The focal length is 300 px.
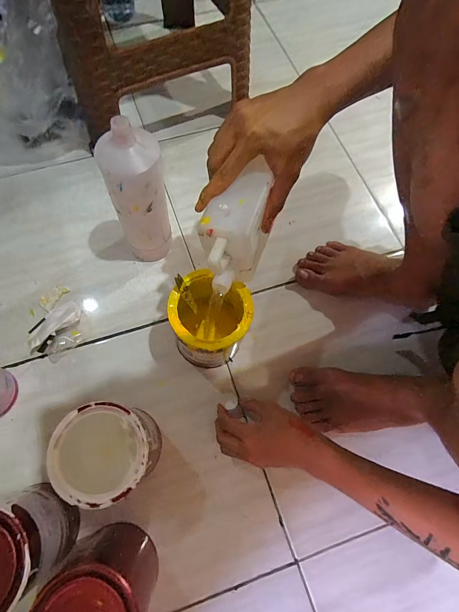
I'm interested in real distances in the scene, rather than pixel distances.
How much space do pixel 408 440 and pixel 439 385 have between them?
0.11m

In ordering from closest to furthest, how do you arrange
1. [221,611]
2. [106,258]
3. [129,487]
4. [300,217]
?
1. [129,487]
2. [221,611]
3. [106,258]
4. [300,217]

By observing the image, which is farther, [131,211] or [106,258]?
[106,258]

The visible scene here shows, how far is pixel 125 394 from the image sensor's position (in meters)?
0.46

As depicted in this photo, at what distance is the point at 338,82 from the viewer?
0.33m

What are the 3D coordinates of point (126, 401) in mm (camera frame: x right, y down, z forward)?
(-167, 155, 456)

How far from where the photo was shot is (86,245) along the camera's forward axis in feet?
1.83

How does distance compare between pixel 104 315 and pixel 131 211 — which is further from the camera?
pixel 104 315

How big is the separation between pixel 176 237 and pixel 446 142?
1.409 ft

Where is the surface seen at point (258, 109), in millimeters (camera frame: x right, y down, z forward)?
(25, -191, 316)

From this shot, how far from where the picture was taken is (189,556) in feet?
1.28

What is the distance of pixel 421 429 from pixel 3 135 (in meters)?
0.93

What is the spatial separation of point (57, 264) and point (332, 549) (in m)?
0.64

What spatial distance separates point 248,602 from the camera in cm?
37.8

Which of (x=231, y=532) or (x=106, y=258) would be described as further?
(x=106, y=258)

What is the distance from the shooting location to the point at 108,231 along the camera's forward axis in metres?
0.57

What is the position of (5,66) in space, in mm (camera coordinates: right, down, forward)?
(-380, -397, 506)

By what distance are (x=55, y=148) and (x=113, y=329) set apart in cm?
43.7

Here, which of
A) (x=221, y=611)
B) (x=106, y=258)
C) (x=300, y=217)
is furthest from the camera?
(x=300, y=217)

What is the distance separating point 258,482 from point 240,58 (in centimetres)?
75.5

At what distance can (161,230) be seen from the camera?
496 millimetres

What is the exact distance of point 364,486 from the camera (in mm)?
332

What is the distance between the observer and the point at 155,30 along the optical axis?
81.7 cm
